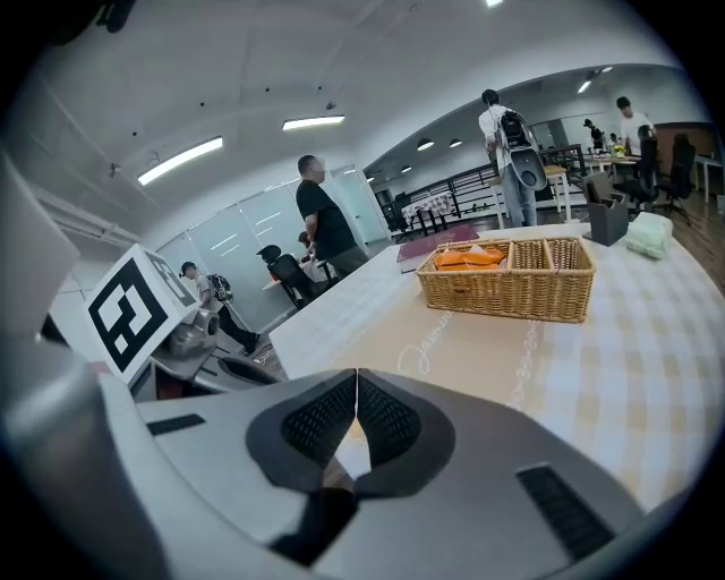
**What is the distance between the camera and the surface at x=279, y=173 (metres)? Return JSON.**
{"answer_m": 2.927}

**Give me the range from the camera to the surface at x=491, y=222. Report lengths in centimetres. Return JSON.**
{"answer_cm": 250.4}

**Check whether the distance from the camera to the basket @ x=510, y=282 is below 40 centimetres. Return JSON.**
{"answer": true}

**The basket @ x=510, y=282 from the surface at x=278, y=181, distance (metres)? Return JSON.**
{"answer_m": 4.001}

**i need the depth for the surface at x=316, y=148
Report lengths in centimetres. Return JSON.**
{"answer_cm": 326.6}

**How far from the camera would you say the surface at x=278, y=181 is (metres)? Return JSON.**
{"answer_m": 2.944}

